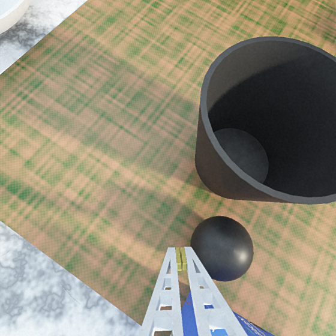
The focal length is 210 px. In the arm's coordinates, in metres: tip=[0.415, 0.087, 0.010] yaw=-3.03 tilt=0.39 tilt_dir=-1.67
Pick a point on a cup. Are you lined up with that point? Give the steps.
Cup: at (269, 123)
Where the gripper would land: (174, 247)
Offset right in the image: about 0.073 m
Offset up in the image: about 0.088 m
Image right, in the arm's axes = (cos(yaw), sin(yaw)) = (cos(-3.03), sin(-3.03)) = (-0.994, -0.111)
Image up, in the arm's axes = (-sin(yaw), cos(yaw)) = (0.111, -0.994)
Move = offset right * image right + offset up * image up = 0.073 * (-0.994, -0.111) + 0.088 * (0.111, -0.994) = (-0.063, -0.096) m
Goal = tip + move = (0.415, 0.087) + (-0.063, -0.096) = (0.352, -0.009) m
Distance to move = sqrt((-0.063)^2 + (-0.096)^2) = 0.115 m
Lined up (within 0.02 m)? 0.115 >= 0.02, so no
